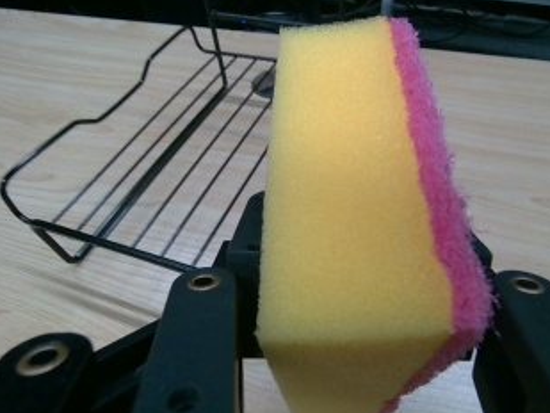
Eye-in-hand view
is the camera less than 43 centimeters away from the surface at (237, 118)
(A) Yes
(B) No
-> A
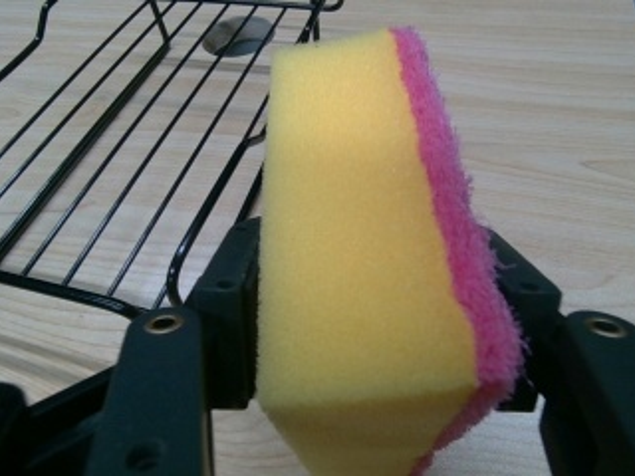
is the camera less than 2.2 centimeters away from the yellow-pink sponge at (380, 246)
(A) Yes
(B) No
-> B
